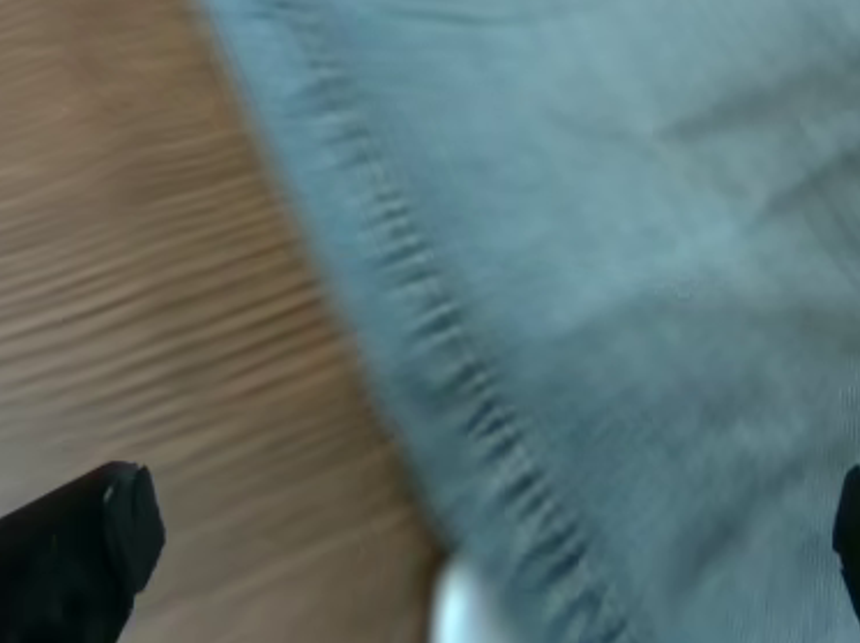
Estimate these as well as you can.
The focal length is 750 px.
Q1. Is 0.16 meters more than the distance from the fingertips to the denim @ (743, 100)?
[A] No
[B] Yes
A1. B

